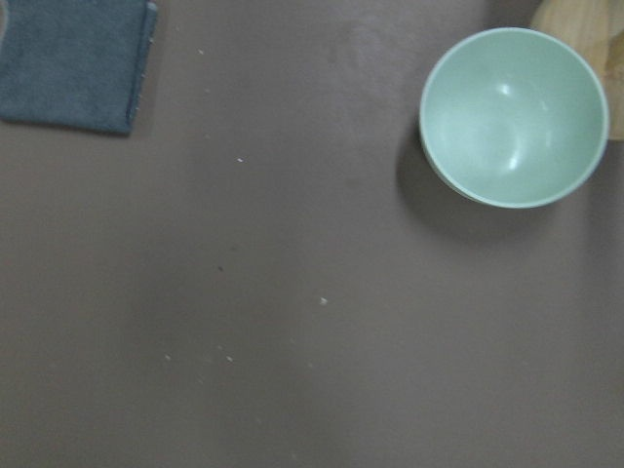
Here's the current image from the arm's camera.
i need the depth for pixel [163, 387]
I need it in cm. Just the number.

36.6

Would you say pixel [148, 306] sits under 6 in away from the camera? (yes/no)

No.

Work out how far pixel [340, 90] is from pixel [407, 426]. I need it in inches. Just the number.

11.1

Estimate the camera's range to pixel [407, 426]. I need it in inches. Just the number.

14.1

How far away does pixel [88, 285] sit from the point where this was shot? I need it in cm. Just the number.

37.4

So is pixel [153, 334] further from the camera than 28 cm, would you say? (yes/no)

Yes.

